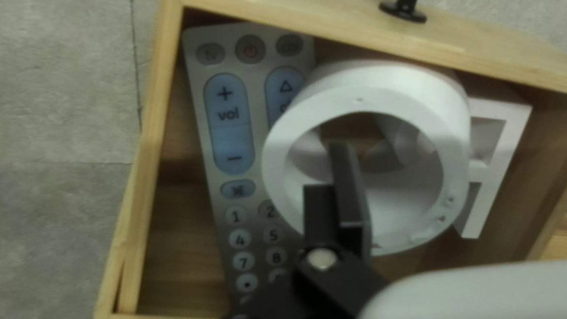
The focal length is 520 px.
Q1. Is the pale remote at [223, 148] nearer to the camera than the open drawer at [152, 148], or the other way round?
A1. The open drawer

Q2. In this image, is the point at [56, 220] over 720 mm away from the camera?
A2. No

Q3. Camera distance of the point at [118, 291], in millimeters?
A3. 206 mm

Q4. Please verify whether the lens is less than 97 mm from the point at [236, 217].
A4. No

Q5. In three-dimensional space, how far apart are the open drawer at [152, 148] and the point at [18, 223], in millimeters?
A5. 245 mm

